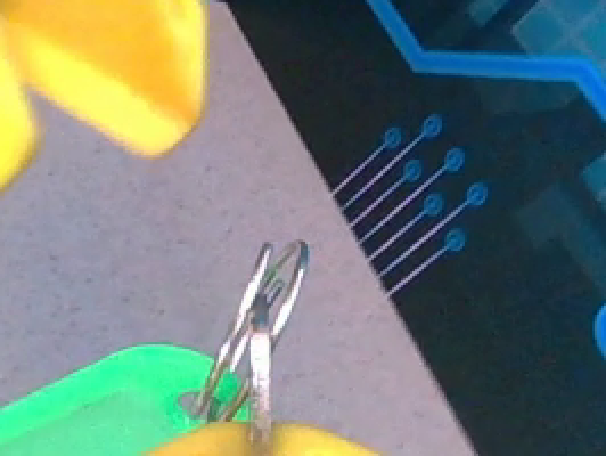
The straight-line distance between the surface at (575,372) and the surface at (197,147) is 35 cm.
Measured point to point, the surface at (475,49) and the surface at (215,133) are 24 cm apart.
In camera coordinates, the surface at (14,131) has a depth of 12 cm.
The estimated depth of the surface at (575,372) from the camera is 69 cm.
In terms of distance to the camera, between the surface at (575,354) and the surface at (105,55) the larger belongs to the surface at (575,354).
The depth of the surface at (197,147) is 76 cm.
